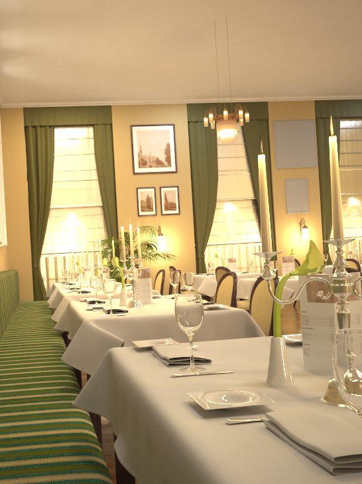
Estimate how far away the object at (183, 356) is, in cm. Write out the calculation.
Endpoints: (152, 347), (211, 361)
Real size ≈ 20.6 cm
Size in pixels = sqrt((211 - 152)^2 + (361 - 347)^2) = 61 px
Focal length ≈ 590 px
Depth = focal length * real size / size in pixels = 590 * 20.6 / 61 = 199.2 cm
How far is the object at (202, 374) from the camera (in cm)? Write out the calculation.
Endpoints: (171, 375), (233, 372)
Real size ≈ 17.9 cm
Size in pixels = sqrt((233 - 171)^2 + (375 - 372)^2) = 62 px
Depth = focal length * real size / size in pixels = 590 * 17.9 / 62 = 170.3 cm
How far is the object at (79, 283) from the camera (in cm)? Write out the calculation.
Endpoints: (80, 272), (80, 293)
Real size ≈ 23.0 cm
Size in pixels = 293 - 272 = 21 px
Depth = focal length * real size / size in pixels = 590 * 23.0 / 21 = 646.2 cm
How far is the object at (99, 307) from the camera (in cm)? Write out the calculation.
Endpoints: (85, 309), (109, 309)
Real size ≈ 17.4 cm
Size in pixels = 109 - 85 = 24 px
Depth = focal length * real size / size in pixels = 590 * 17.4 / 24 = 427.8 cm
